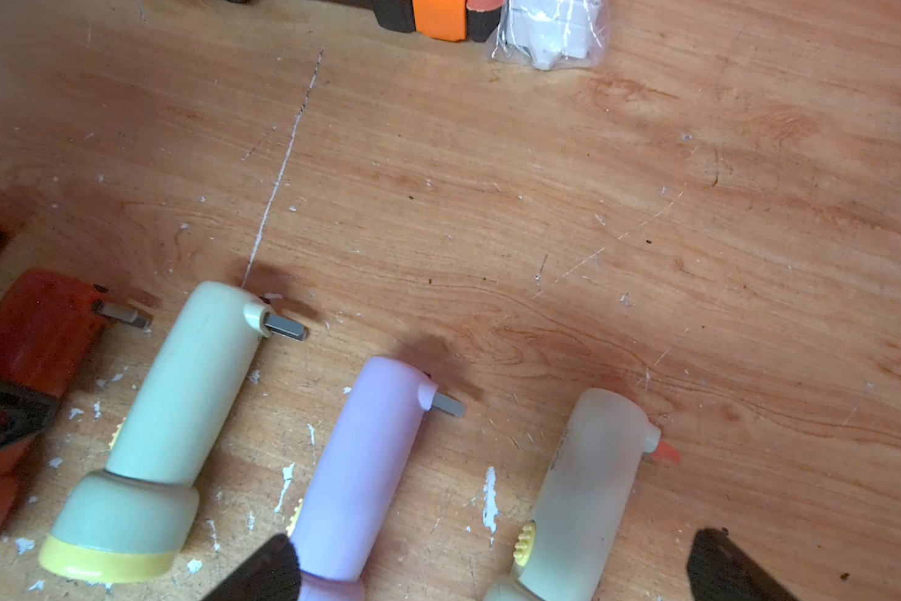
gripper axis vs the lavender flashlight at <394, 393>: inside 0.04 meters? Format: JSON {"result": false}
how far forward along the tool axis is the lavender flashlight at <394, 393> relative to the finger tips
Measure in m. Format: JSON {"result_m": 0.093}
